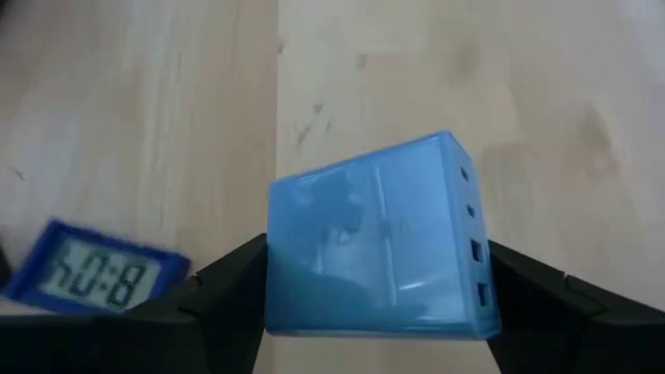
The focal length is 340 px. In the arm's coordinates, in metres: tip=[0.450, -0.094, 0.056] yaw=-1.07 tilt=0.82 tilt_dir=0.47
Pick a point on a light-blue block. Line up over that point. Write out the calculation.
Light-blue block: pixel (374, 244)
Spot straight below the gripper: (367, 246)
Offset right in the image ~ -0.001 m
Offset up in the image ~ -0.008 m
Image right, in the arm's axes = (cos(yaw), sin(yaw)) = (cos(-1.07), sin(-1.07)) = (0.480, -0.877)
Image up, in the arm's axes = (-sin(yaw), cos(yaw)) = (0.877, 0.480)
Move = offset right * image right + offset up * image up = -0.001 * (0.480, -0.877) + (-0.008) * (0.877, 0.480) = (-0.007, -0.003) m
Goal = tip + move = (0.450, -0.094) + (-0.007, -0.003) = (0.443, -0.097) m
Distance to move = sqrt((-0.007)**2 + (-0.003)**2) = 0.008 m
Lined up before moving (within 0.02 m)? 0.008 < 0.02, so yes
